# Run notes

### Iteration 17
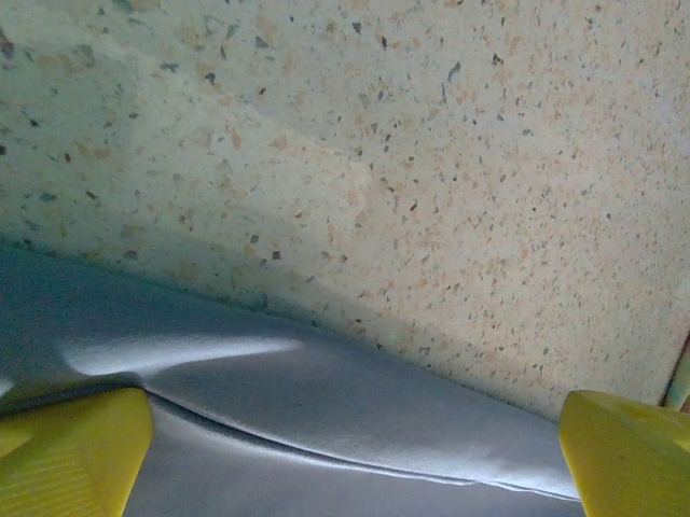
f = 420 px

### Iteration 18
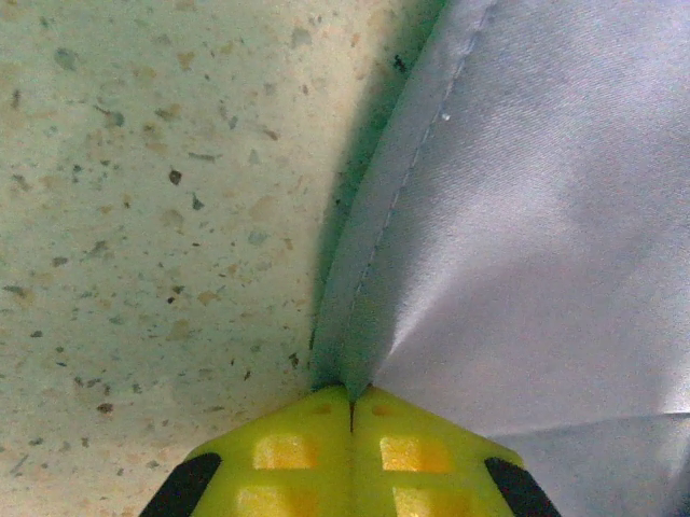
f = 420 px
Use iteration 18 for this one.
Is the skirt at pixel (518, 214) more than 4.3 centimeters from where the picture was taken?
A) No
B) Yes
B) Yes
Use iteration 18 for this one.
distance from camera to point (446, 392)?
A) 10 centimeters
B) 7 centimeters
A) 10 centimeters
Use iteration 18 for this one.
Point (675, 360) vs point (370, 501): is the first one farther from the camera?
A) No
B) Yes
B) Yes
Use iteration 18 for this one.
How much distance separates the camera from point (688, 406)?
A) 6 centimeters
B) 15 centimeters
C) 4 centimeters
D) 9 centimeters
B) 15 centimeters
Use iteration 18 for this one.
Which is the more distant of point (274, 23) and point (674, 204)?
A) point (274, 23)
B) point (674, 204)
B) point (674, 204)
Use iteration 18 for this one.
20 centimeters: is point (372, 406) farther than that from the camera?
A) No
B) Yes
A) No
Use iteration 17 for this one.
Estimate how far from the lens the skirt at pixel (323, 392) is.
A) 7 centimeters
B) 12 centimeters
B) 12 centimeters
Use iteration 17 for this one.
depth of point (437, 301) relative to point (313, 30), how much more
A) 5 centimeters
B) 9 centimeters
A) 5 centimeters
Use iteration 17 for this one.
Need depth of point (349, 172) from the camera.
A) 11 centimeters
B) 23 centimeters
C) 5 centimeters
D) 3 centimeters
A) 11 centimeters
